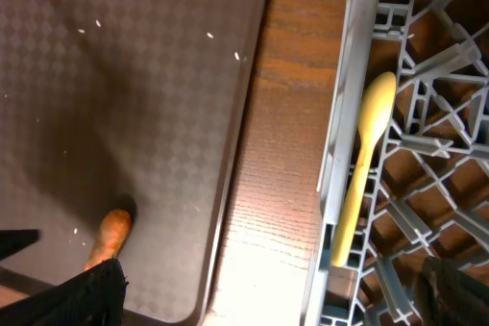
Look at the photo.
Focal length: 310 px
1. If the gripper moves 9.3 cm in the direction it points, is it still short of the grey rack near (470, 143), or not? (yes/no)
yes
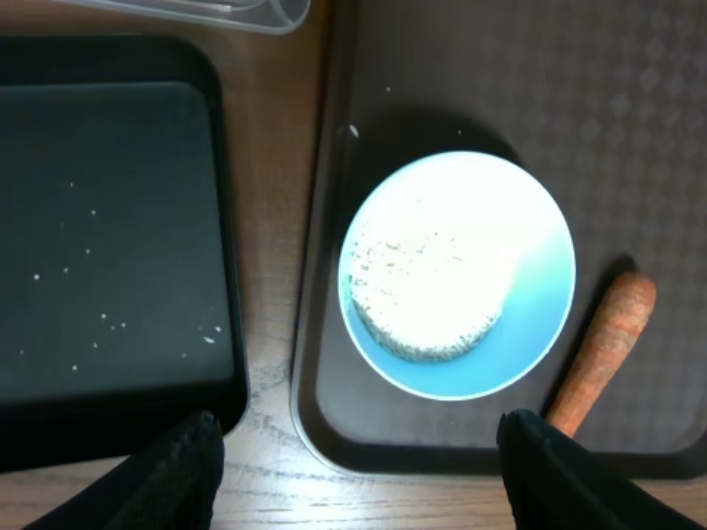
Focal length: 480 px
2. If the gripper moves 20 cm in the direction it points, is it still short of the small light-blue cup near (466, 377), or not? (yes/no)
no
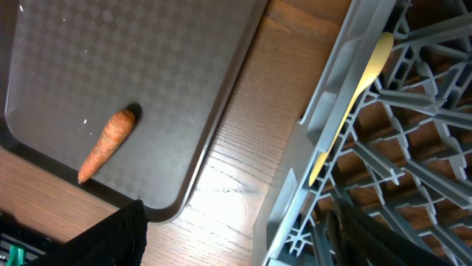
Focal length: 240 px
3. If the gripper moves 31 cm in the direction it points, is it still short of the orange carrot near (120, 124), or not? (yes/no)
no
